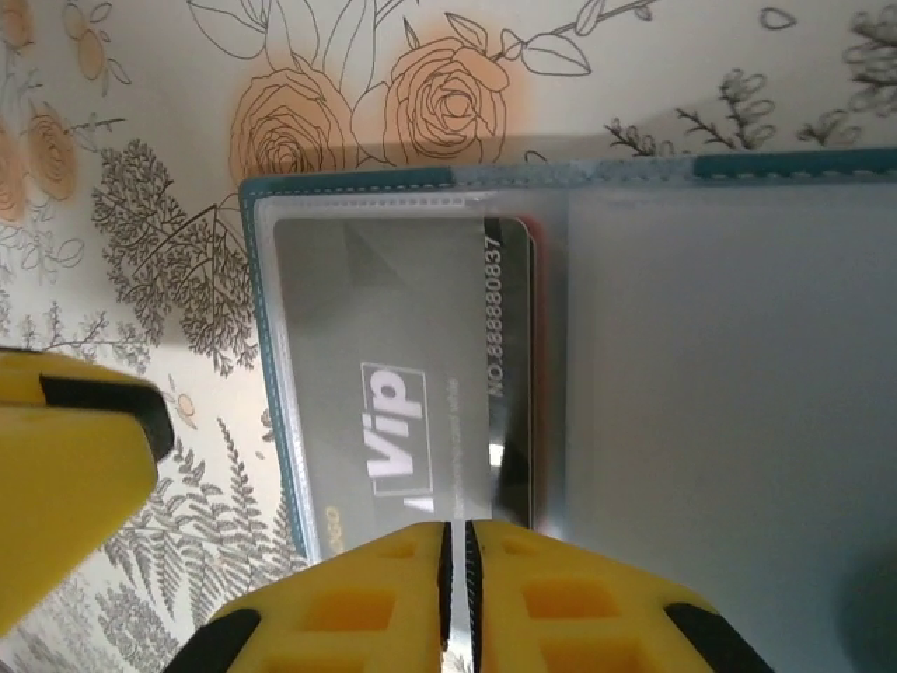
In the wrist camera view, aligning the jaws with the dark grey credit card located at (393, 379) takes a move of 0.5 in left and 0.8 in up.
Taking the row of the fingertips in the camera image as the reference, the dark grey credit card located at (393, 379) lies above it.
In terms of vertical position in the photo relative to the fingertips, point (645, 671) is further down.
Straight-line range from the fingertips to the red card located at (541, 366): 1.3 in.
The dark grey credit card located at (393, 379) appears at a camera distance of 4.2 in.
